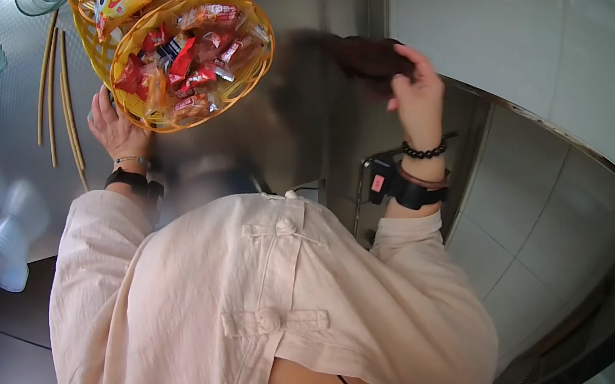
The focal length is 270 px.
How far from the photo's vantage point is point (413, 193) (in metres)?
0.33

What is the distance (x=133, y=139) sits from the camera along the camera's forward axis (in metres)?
0.33

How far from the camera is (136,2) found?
166 mm

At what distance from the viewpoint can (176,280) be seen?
173 millimetres

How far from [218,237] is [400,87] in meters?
0.26

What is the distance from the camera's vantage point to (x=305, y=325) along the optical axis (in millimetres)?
170

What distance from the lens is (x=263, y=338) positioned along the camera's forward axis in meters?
0.16

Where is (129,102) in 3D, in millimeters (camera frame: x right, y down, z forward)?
(-202, -99, 241)

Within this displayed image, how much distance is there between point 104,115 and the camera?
29.1 cm

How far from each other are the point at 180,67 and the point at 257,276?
22.1 centimetres

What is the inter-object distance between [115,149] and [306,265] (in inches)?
13.60

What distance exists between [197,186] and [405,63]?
473 millimetres

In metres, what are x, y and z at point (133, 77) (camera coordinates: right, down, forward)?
(-0.186, -0.120, 0.221)

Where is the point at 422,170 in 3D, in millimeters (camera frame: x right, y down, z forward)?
(139, -24, 299)

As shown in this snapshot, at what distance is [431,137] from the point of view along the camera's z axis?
0.28 m

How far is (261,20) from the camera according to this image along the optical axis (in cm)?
25.1

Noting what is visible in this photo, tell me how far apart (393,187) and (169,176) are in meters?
0.45
